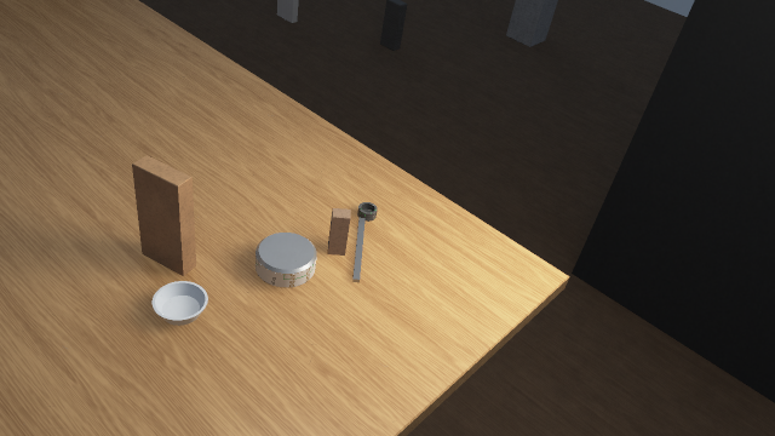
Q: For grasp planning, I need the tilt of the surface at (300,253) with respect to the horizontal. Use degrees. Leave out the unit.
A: 0
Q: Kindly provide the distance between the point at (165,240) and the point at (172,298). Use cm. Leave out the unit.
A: 7.8
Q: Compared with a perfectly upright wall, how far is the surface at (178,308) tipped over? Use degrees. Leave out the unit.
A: 90
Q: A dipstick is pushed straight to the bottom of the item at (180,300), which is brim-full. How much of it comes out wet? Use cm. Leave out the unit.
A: 1.6
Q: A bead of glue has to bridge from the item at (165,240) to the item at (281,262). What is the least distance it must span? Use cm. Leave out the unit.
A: 8.0
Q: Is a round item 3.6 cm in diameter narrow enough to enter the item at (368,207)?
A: no
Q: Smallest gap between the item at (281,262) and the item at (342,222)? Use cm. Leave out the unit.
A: 2.7
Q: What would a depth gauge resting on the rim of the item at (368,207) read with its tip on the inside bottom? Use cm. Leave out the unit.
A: 1.2
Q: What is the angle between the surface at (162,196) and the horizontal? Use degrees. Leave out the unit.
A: 90
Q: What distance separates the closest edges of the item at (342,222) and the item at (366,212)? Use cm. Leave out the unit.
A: 7.2
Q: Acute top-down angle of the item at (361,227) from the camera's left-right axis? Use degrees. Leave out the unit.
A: 88
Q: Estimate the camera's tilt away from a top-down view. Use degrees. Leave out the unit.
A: 51
